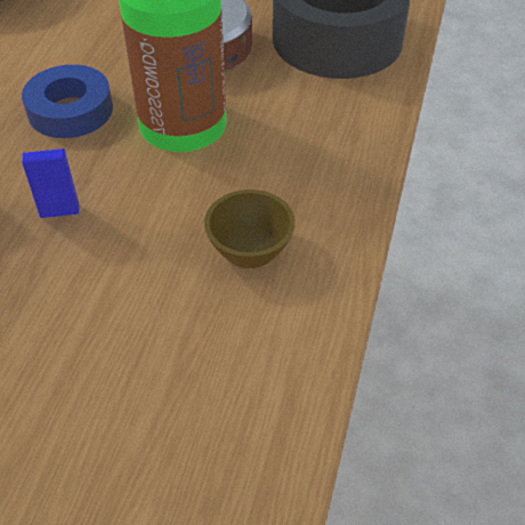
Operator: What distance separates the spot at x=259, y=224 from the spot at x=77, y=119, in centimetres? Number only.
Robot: 16
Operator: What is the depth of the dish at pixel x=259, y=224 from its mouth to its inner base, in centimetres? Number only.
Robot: 2
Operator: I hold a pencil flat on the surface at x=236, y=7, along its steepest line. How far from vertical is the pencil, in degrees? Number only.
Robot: 89
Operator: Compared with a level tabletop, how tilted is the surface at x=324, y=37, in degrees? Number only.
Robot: 90
